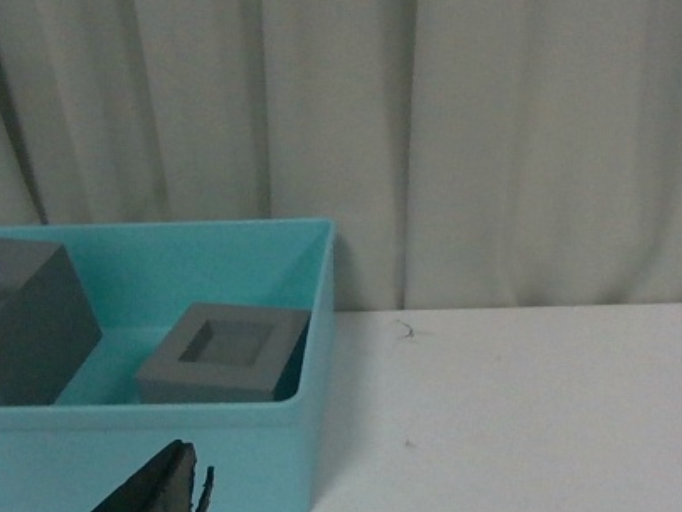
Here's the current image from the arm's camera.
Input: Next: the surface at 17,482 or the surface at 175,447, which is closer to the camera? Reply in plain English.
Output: Going with the surface at 175,447.
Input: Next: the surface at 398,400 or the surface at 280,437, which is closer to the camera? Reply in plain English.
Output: Going with the surface at 280,437.
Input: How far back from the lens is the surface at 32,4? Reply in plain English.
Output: 19.9 inches.
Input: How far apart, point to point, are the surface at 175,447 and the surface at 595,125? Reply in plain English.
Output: Just about 19.6 inches.
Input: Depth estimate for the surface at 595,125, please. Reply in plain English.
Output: Somewhere near 20.5 inches.
